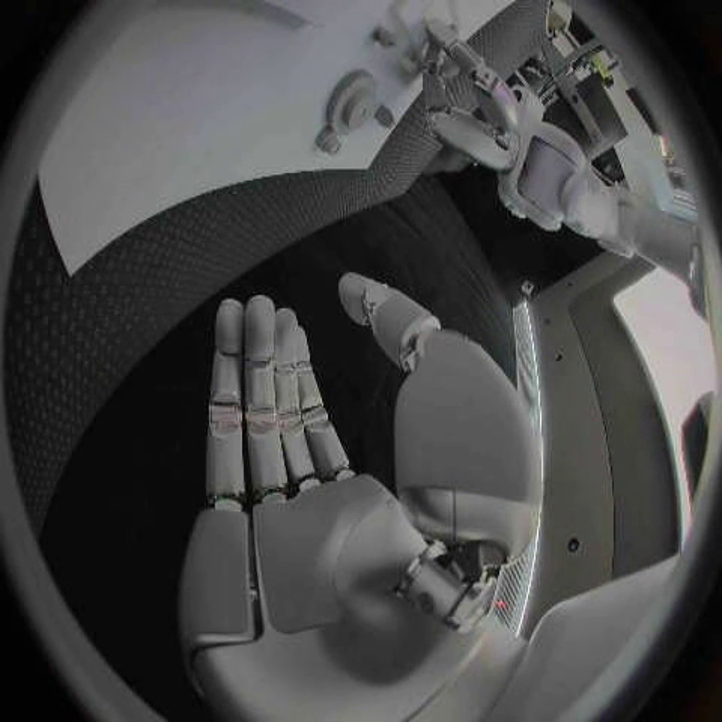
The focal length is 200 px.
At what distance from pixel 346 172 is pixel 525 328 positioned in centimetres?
275.0

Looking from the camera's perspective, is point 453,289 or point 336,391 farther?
point 453,289

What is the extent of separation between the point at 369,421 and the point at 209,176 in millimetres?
672

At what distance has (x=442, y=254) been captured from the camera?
1.357 metres

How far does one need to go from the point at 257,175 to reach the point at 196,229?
0.067 m

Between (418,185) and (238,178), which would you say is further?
(418,185)

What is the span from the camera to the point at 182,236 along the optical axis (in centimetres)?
12.2

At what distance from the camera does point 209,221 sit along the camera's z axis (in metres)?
0.138

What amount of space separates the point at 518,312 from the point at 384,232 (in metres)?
2.408

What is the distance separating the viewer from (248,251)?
22.4 centimetres

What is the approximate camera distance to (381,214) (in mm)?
1064

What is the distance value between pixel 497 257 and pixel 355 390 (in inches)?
99.54

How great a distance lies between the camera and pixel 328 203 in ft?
0.981

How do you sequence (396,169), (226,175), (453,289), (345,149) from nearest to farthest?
(226,175) → (345,149) → (396,169) → (453,289)

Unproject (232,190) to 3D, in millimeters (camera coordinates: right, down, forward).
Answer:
(-106, -119, 135)

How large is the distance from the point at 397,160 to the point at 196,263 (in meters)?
0.418

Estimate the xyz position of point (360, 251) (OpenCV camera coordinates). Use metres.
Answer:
(0.029, -0.408, 0.902)

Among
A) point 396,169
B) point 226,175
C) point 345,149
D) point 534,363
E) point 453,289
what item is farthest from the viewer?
point 534,363

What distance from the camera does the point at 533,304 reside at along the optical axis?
2.025m

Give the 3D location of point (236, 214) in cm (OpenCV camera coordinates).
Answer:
(-11.6, -11.6, 16.2)

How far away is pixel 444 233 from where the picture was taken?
1.469 m

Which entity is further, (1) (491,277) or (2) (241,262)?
(1) (491,277)

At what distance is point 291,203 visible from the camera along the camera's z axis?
22.3cm
